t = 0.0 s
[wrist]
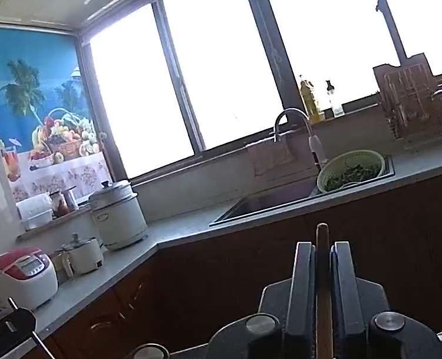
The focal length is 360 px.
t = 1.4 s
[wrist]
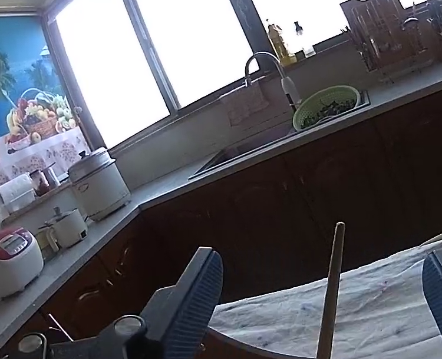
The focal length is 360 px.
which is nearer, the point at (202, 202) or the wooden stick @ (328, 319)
Comparing the point at (202, 202) with the wooden stick @ (328, 319), the nearer to the camera is the wooden stick @ (328, 319).
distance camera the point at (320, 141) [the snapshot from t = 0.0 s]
Along the camera's viewing axis, the point at (320, 141) is 5.5 ft out.
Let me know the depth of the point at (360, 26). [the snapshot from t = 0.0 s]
The point at (360, 26) has a depth from the camera of 5.8 ft.
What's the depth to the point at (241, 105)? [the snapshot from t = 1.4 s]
The distance from the camera to the point at (241, 105) comes out to 6.2 ft.
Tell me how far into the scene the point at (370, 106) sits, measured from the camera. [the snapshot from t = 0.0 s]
Measured from the camera, the point at (370, 106) is 5.5 ft away.
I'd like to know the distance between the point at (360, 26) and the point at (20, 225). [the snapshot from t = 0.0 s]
The point at (20, 225) lies at a distance from the point at (360, 26) of about 6.9 ft.
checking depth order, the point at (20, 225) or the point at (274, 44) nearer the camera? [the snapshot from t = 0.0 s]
Between the point at (20, 225) and the point at (274, 44), the one closer to the camera is the point at (20, 225).
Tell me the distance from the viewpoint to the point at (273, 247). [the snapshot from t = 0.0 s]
Looking through the camera, the point at (273, 247) is about 4.7 ft away.
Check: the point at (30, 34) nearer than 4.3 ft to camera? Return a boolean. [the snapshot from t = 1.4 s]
False
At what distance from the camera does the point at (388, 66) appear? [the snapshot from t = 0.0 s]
Measured from the camera, the point at (388, 66) is 5.1 ft away.
